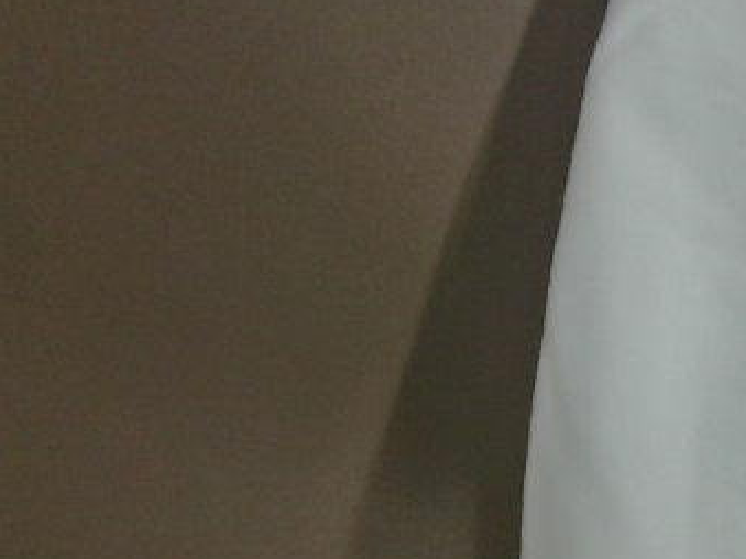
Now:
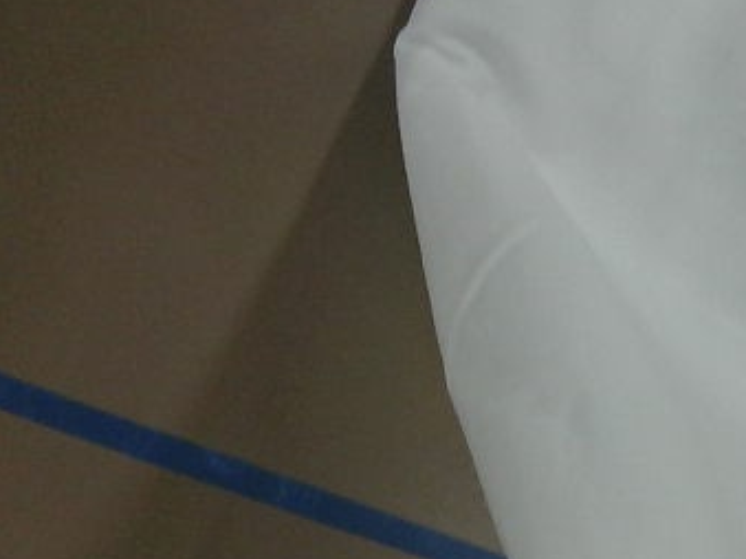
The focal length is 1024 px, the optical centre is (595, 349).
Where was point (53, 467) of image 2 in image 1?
out of view
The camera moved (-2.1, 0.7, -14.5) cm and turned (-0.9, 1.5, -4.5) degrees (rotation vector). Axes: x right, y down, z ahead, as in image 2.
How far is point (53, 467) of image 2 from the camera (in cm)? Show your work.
Same point in image 1: out of view, so can't triangulate
Depth by eye ≈ 29.3 cm
